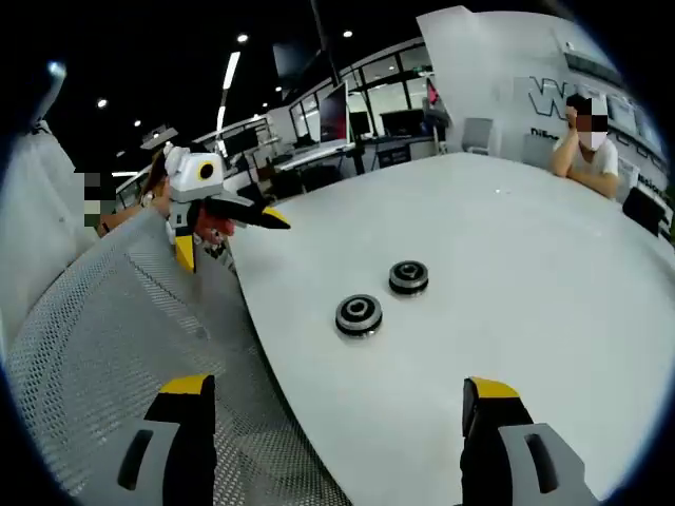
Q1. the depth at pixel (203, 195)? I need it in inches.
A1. 10.0

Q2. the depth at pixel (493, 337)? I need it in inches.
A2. 5.9

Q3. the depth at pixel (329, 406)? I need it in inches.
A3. 5.6

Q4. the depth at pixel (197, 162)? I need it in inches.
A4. 8.7

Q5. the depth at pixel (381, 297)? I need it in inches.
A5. 8.6

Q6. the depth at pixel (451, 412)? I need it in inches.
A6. 4.5

